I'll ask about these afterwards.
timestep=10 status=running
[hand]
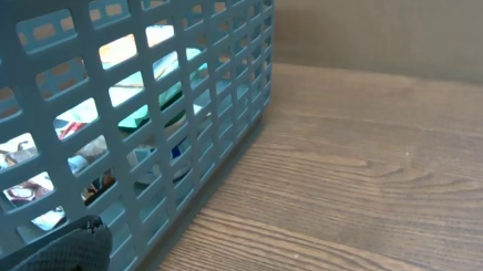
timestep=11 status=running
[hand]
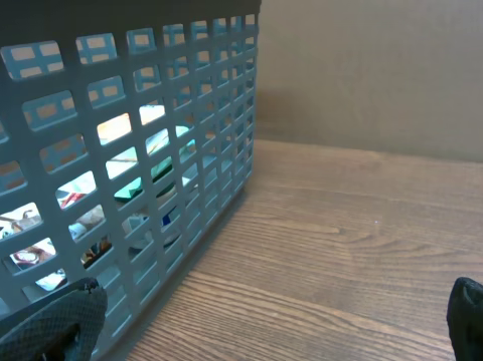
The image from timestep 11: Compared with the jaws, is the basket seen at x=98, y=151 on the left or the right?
left
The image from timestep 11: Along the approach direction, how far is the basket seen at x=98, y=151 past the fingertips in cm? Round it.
11
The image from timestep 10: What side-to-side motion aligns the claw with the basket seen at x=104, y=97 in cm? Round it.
10 to the left
